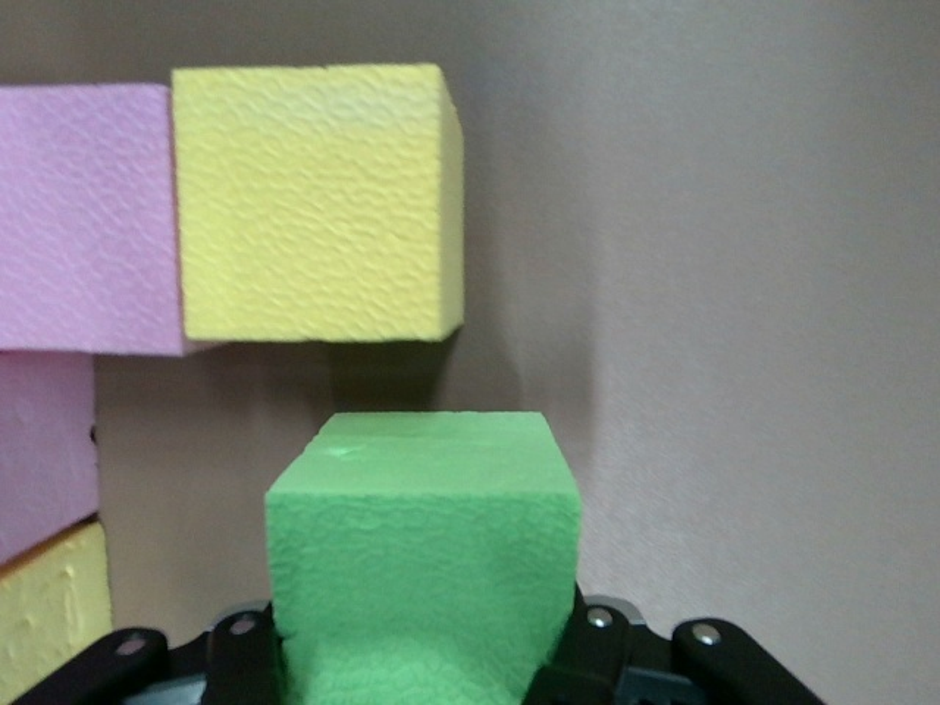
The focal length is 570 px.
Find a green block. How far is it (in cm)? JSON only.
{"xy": [422, 529], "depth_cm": 10.8}
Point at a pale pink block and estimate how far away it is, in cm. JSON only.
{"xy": [47, 388], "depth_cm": 18.2}
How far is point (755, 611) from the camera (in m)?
0.193
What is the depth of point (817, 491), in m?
0.187
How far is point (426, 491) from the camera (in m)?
0.108
